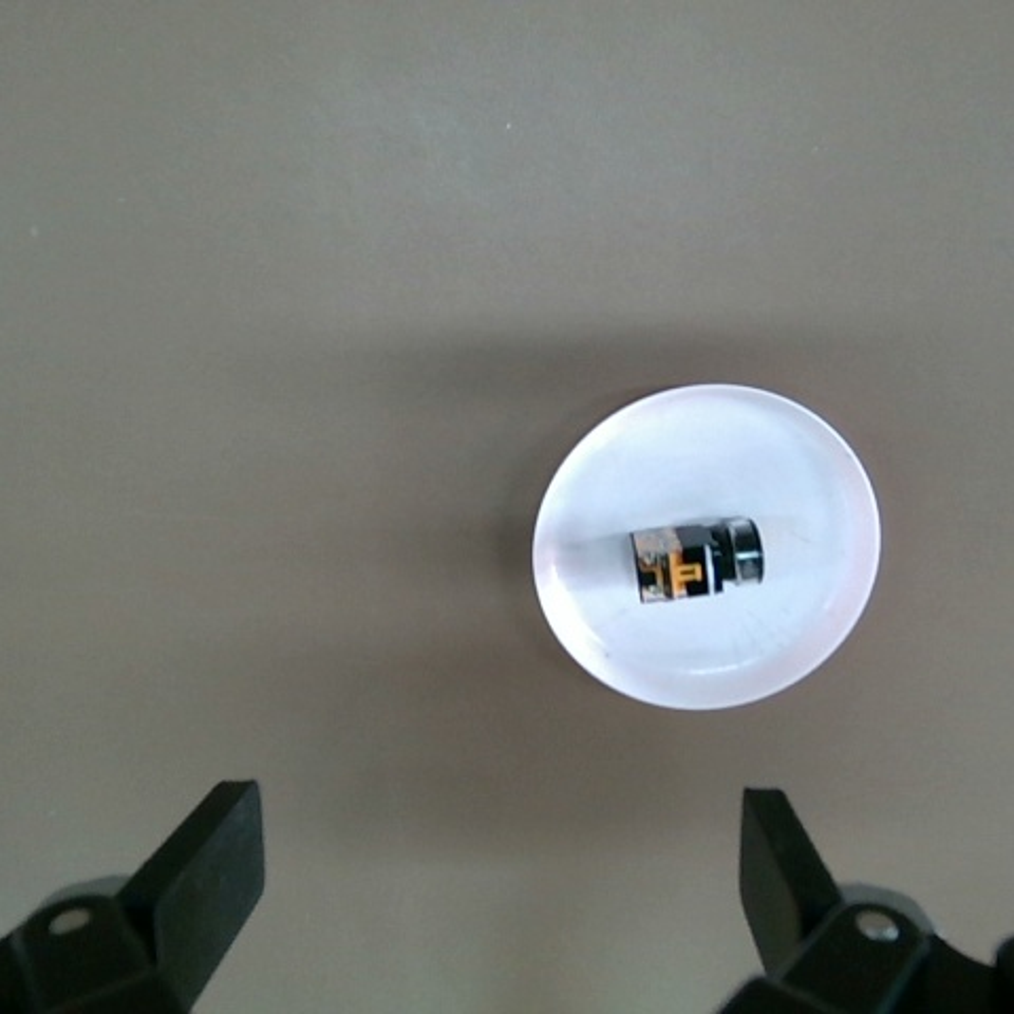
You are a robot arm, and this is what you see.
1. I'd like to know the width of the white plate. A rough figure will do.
7 in
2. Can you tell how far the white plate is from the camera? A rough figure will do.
17 in
